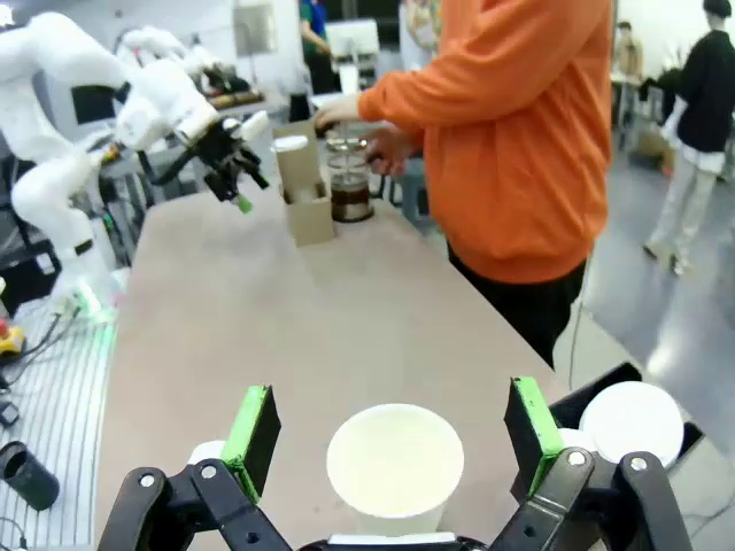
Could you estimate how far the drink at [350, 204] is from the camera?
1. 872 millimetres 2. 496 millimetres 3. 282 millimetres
1
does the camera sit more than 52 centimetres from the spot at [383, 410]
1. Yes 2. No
2
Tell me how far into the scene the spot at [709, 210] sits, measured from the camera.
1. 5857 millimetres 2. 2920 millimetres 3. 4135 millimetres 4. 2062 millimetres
2
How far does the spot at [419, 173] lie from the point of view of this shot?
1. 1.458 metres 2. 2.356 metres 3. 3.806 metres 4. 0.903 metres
2
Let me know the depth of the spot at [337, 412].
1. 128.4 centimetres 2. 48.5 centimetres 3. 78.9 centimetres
2
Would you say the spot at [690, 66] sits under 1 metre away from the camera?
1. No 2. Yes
1
